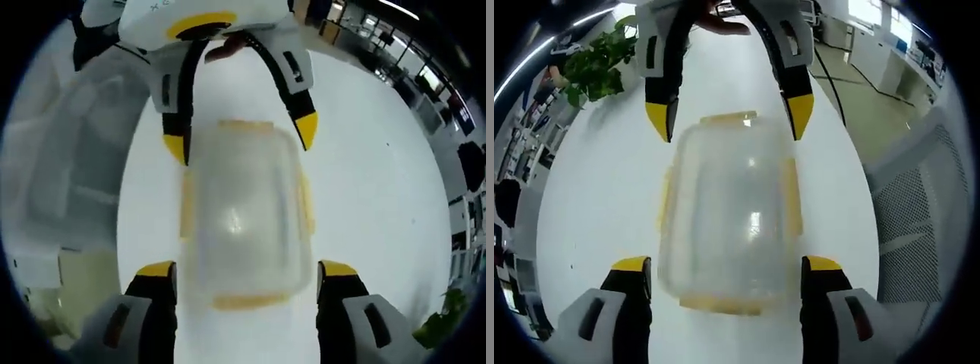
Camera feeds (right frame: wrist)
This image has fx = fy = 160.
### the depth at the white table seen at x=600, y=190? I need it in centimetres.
About 25.2 centimetres.

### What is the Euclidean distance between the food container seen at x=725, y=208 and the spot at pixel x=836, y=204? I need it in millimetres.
About 139 millimetres.

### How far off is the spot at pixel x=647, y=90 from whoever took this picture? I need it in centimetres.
About 9.8 centimetres.

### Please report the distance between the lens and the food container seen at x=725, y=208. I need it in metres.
About 0.193 metres.

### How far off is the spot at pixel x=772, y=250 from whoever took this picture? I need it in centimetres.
About 16.4 centimetres.

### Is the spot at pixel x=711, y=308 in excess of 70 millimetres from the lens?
Yes.

